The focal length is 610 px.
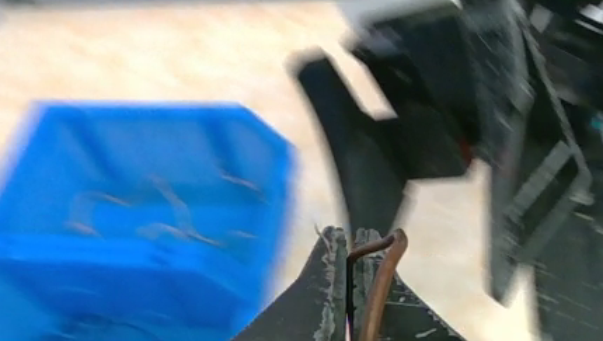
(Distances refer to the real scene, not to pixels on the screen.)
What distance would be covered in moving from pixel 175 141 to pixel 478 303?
31.7 centimetres

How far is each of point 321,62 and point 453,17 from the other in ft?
0.236

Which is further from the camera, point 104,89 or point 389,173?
point 104,89

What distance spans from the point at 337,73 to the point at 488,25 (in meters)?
0.090

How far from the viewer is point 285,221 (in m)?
0.563

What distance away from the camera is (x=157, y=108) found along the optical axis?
0.561 meters

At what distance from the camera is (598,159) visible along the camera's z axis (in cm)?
56.1

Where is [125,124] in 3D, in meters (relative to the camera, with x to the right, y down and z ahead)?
(-0.164, -0.044, 0.584)

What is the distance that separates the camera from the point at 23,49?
0.839 metres

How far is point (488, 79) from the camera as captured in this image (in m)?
0.249

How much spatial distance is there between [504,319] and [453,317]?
0.140 ft

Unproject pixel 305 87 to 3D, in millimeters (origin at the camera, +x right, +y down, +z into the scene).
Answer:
(2, -43, 313)

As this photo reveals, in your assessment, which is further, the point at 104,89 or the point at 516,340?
the point at 104,89

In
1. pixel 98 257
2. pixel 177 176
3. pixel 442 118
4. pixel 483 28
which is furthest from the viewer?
pixel 177 176

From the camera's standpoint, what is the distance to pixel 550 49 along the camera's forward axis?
49.0 cm

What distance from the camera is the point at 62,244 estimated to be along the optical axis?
19.16 inches

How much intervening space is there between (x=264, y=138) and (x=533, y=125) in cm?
32.6

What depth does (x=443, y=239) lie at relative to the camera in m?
0.558

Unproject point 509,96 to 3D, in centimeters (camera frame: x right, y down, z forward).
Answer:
(8.7, -3.1, 24.5)

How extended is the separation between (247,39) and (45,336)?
0.415m

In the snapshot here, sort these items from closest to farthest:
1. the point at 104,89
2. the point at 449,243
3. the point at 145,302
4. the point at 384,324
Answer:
the point at 384,324 → the point at 145,302 → the point at 449,243 → the point at 104,89

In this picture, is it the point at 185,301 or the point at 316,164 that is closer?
the point at 185,301

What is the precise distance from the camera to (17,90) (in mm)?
789
